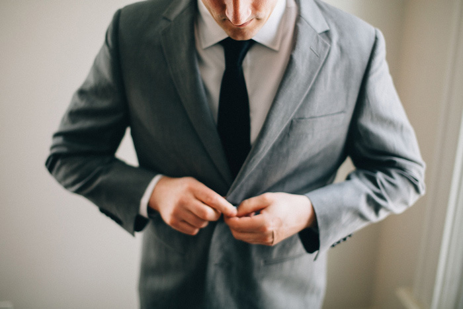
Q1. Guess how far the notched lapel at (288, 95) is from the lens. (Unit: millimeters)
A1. It's 584 mm away.

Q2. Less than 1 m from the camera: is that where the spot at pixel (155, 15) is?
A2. yes

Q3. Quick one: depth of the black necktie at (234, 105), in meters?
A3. Its depth is about 0.617 m.

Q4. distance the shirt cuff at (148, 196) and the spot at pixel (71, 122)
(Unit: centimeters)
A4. Just about 20.9 cm.

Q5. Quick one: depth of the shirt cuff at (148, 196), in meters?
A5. Somewhere near 0.634 m.

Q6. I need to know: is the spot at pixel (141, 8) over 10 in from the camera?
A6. yes

